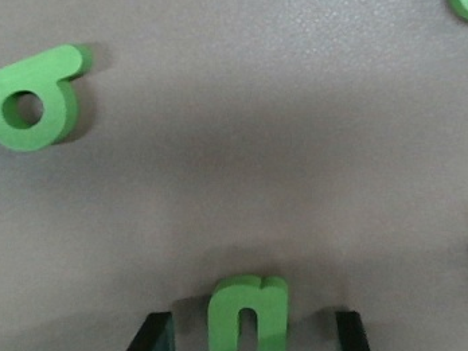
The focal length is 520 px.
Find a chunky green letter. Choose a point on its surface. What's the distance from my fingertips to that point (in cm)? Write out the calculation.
Where the fingertips would meet: at (253, 337), depth ≈ 16.4 cm
Chunky green letter: at (45, 74), depth ≈ 14.0 cm
Forward = object depth - fingertip depth = 14.0 - 16.4 = -2.4 cm
Right of the fingertips ≈ -5.5 cm
Down from the fingertips ≈ -7.9 cm
Distance = √(forward² + right² + down²) = √((-2.4)² + (-5.5)² + (-7.9)²) = 9.9 cm
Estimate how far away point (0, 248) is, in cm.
15.4
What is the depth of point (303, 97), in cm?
14.8
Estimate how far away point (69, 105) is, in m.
0.14
